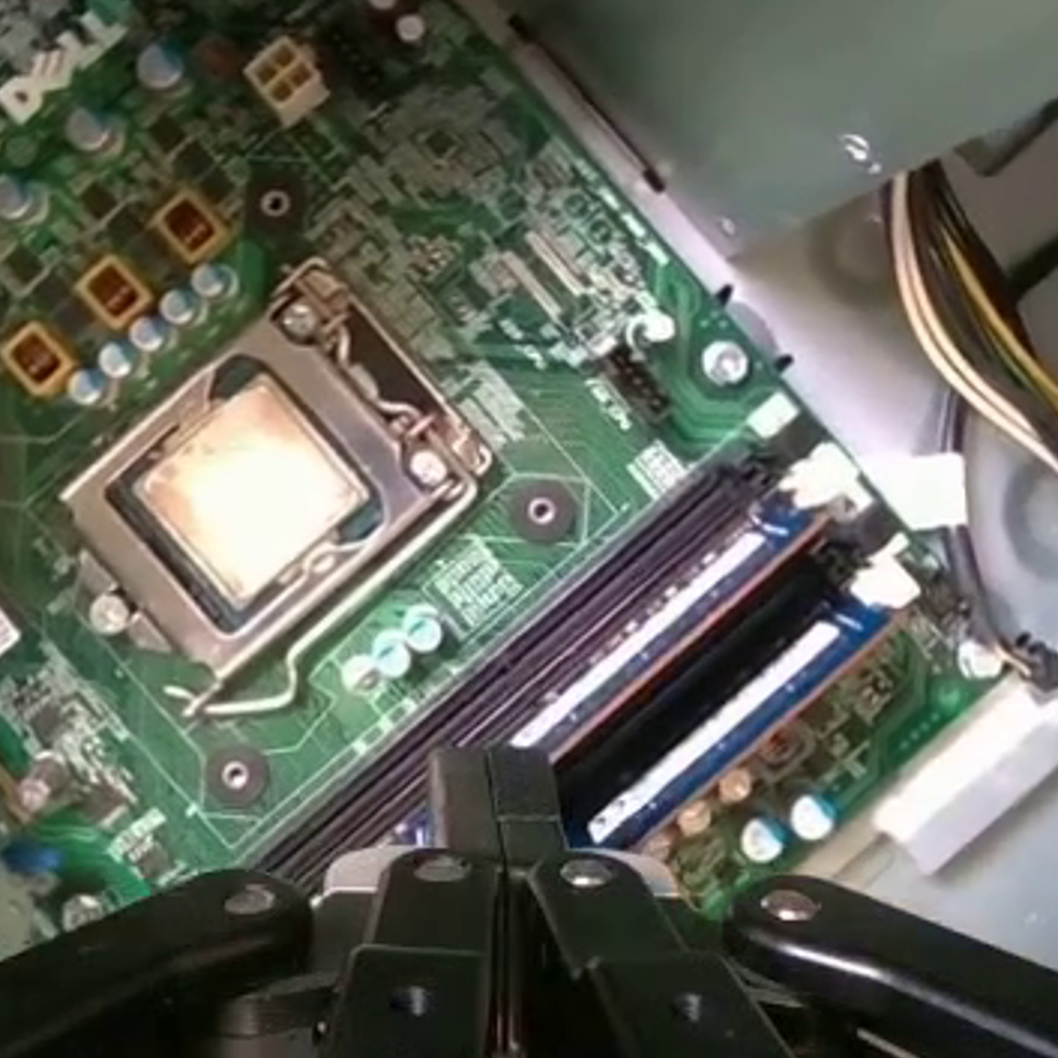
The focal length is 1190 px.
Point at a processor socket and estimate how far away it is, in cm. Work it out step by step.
Position in the image: (307, 463)
Endpoints: (130, 624), (409, 364)
Apparent size = sqrt((409 - 130)^2 + (624 - 364)^2) = 381 px
Real size ≈ 7.0 cm
Distance from the camera = focal length * real size / apparent size = 1190 * 7.0 / 381 = 21.9 cm
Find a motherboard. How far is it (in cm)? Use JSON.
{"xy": [133, 403], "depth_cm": 21.7}
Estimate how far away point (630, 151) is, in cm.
22.5
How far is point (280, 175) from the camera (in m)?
0.219
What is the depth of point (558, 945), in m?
0.103
